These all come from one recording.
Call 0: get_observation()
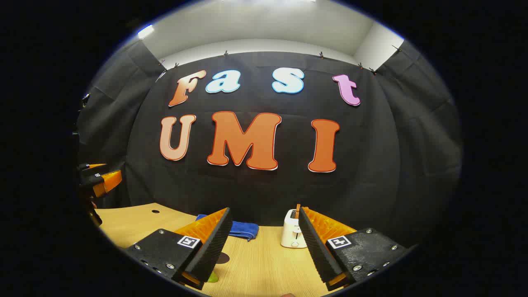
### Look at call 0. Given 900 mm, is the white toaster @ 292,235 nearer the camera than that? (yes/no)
yes

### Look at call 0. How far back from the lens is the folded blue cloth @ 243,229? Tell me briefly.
The folded blue cloth @ 243,229 sits about 507 mm away.

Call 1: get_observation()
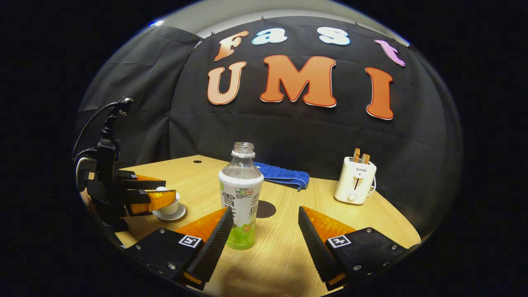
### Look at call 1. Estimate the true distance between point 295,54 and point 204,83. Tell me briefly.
Straight line: 564 mm.

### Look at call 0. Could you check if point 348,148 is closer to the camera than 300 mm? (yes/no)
no

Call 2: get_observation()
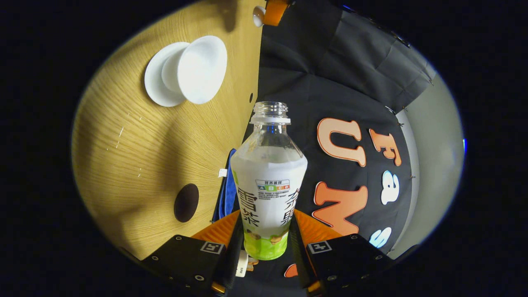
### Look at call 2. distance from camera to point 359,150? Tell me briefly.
Close to 570 mm.

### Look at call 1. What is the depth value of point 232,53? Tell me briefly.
Maybe 573 mm.

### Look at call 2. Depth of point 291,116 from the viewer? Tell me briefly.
I'd estimate 644 mm.

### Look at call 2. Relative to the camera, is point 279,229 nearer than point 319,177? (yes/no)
yes

